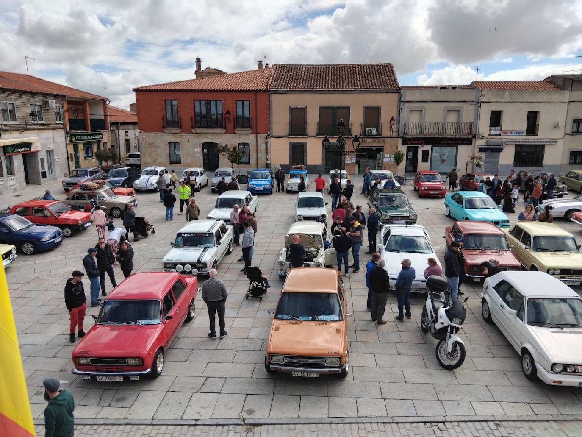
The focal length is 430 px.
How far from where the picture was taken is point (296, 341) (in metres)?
7.70

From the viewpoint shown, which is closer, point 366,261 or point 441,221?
point 366,261

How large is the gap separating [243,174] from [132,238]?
17348 mm

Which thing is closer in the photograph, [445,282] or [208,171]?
[445,282]

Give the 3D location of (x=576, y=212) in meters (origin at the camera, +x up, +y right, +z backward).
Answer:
(0.30, 13.26, -19.78)

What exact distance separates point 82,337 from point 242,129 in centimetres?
2644

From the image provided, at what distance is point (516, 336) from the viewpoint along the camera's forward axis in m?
8.38

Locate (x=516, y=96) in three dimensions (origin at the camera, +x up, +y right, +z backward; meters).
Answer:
(9.20, 16.98, -32.09)

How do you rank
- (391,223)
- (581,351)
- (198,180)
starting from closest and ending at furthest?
(581,351)
(391,223)
(198,180)

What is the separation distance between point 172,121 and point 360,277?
87.1 ft

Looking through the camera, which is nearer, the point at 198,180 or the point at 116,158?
the point at 198,180

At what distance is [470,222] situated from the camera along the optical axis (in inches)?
555

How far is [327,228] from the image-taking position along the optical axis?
17.9 meters

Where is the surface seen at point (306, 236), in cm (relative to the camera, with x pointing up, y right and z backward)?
(-56, 49, -1318)

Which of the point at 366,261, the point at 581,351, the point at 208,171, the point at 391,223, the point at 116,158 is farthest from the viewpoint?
the point at 116,158

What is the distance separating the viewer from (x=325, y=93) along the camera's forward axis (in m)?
32.8

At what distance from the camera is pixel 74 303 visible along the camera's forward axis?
916 cm

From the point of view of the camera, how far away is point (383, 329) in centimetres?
983

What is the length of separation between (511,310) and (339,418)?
172 inches

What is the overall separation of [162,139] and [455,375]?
1242 inches

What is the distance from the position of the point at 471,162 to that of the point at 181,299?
1169 inches

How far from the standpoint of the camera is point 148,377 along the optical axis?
791 centimetres

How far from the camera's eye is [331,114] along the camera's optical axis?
33.2m
